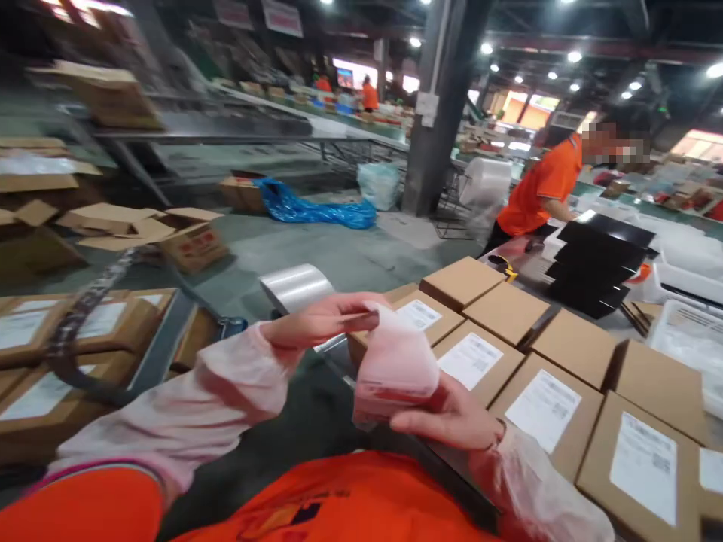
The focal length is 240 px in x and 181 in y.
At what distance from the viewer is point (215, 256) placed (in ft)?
7.052

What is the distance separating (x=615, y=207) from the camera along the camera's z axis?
119.3cm

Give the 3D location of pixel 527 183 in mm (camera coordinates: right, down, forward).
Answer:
(813, -587, 1029)

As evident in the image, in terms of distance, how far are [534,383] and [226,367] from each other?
1.439ft

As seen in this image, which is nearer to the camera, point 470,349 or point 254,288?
point 470,349

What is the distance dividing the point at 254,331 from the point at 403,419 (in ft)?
0.576

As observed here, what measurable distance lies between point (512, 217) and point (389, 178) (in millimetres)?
1925

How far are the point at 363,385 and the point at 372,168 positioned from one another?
3.026m

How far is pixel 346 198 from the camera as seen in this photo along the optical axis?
363.5 centimetres

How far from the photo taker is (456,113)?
187.1cm

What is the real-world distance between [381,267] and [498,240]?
3.221 feet

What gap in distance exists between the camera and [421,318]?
0.466 metres

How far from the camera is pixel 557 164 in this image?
0.861 m

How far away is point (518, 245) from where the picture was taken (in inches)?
43.42

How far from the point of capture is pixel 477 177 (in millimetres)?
1665

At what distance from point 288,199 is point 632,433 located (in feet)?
10.131

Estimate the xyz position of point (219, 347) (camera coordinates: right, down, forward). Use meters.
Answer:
(-0.131, 0.099, 0.276)

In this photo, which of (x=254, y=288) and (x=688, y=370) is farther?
(x=254, y=288)

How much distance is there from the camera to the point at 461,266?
1.941ft

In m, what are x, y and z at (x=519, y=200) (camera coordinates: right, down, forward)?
(0.806, -0.486, 1.076)
